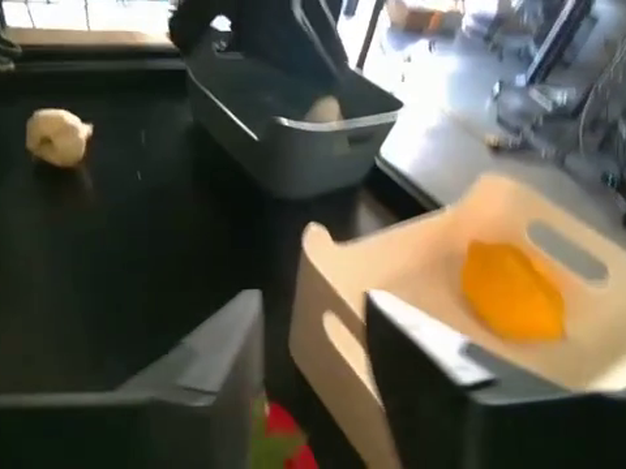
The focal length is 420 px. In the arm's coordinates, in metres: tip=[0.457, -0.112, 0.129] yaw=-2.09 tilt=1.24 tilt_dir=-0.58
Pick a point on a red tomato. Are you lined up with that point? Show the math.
Red tomato: pixel (282, 447)
Spot straight below the gripper: (275, 436)
Error right in the picture ≈ 0.003 m
Error up in the picture ≈ -0.003 m
Picture right, in the arm's axes = (cos(yaw), sin(yaw)) = (cos(-2.09), sin(-2.09)) = (-0.496, -0.868)
Picture up, in the arm's axes = (-sin(yaw), cos(yaw)) = (0.868, -0.496)
Move = error right · picture right + error up · picture up = 0.003 · (-0.496, -0.868) + (-0.003) · (0.868, -0.496) = (-0.004, -0.001) m
New position = tip + move = (0.457, -0.112) + (-0.004, -0.001) = (0.453, -0.113) m
Distance to move = √((-0.004)² + (-0.001)²) = 0.004 m
Lined up (within 0.02 m)? 0.004 < 0.02, so yes
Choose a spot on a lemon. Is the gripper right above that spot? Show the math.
Lemon: pixel (514, 293)
Spot straight below the gripper: (275, 436)
Error right in the picture ≈ 0.153 m
Error up in the picture ≈ 0.108 m
Picture right, in the arm's axes = (cos(yaw), sin(yaw)) = (cos(-2.09), sin(-2.09)) = (-0.496, -0.868)
Picture up, in the arm's axes = (-sin(yaw), cos(yaw)) = (0.868, -0.496)
Move = error right · picture right + error up · picture up = 0.153 · (-0.496, -0.868) + 0.108 · (0.868, -0.496) = (0.018, -0.186) m
New position = tip + move = (0.457, -0.112) + (0.018, -0.186) = (0.475, -0.298) m
Distance to move = √(0.018² + (-0.186)²) = 0.187 m
Lined up (within 0.02 m)? 0.187 ≥ 0.02, so no
